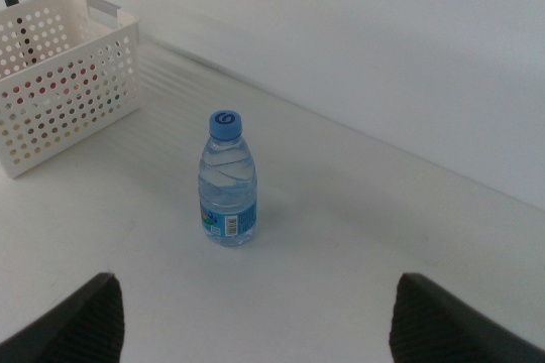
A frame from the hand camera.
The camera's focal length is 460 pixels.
What is the separation between the fingertips and the bottle at (226, 167) in cm?

32.6 cm

